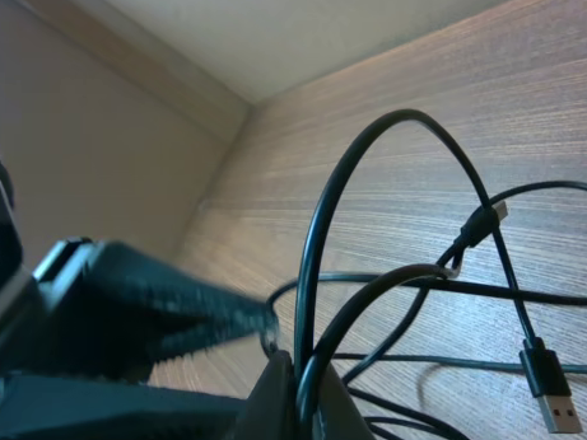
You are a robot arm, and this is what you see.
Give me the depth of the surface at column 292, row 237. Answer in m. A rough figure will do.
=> 0.52 meters
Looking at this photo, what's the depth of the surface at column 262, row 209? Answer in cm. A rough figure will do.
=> 64 centimeters
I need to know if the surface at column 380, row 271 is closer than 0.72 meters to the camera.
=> Yes
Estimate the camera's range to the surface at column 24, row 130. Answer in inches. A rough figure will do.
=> 33 inches
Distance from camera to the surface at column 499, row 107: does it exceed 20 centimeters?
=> Yes
